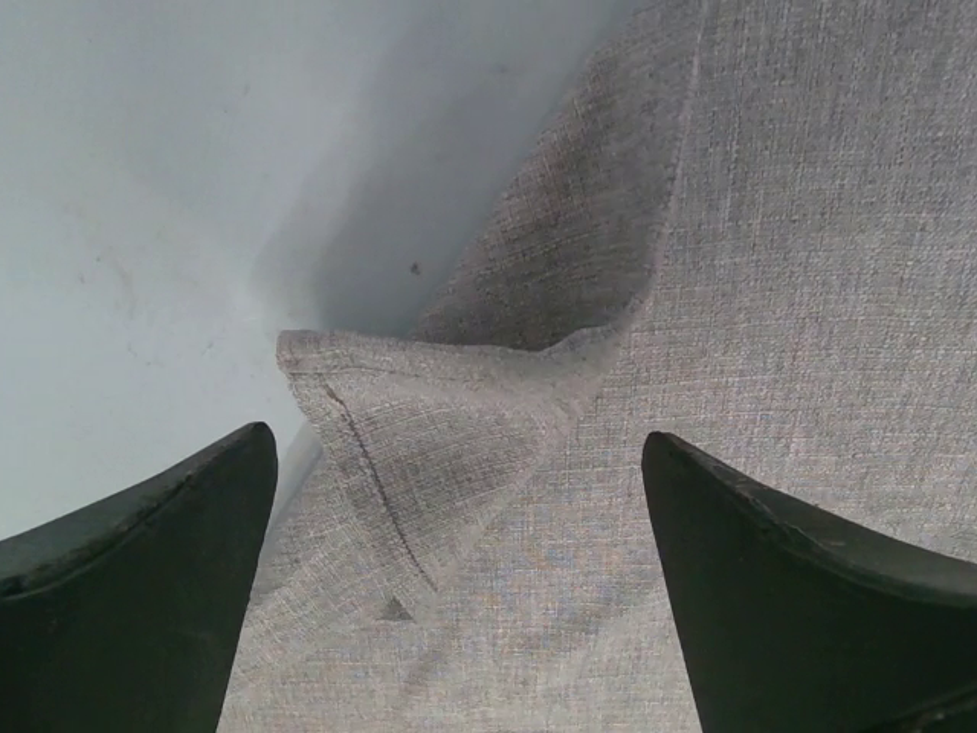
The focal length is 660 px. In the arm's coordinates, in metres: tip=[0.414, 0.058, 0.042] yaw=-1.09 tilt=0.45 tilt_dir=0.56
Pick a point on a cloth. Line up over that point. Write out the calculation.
Cloth: pixel (783, 266)
Where the gripper would land: (456, 420)
Offset right in the image ~ 0.078 m
Offset up in the image ~ 0.035 m
Image right, in the arm's axes = (cos(yaw), sin(yaw)) = (cos(-1.09), sin(-1.09)) = (0.462, -0.887)
Image up, in the arm's axes = (-sin(yaw), cos(yaw)) = (0.887, 0.462)
Move = offset right * image right + offset up * image up = 0.078 * (0.462, -0.887) + 0.035 * (0.887, 0.462) = (0.067, -0.053) m
Target = tip + move = (0.414, 0.058) + (0.067, -0.053) = (0.481, 0.005) m
Length of the move = sqrt(0.067**2 + (-0.053)**2) = 0.085 m
Already lined up (within 0.02 m)? 0.085 >= 0.02, so no
